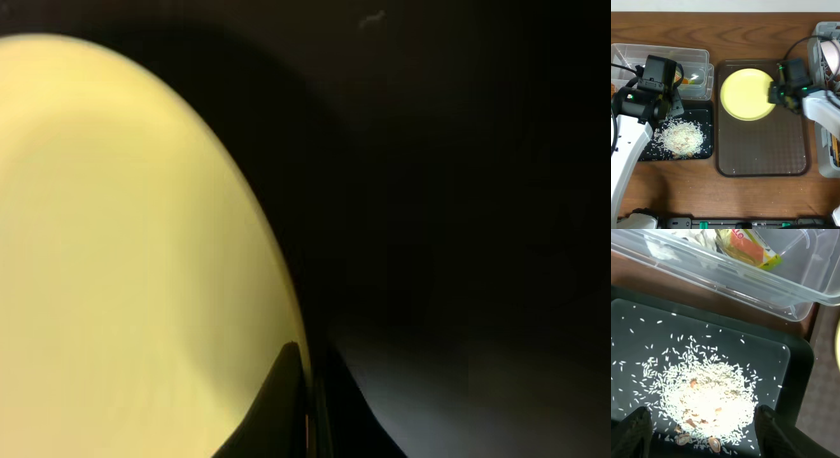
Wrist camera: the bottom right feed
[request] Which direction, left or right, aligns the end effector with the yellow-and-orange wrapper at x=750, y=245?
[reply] Right
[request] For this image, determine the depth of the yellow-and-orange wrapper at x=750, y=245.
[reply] 24.9 cm
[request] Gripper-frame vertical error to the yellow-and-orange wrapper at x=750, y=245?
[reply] 7.0 cm up
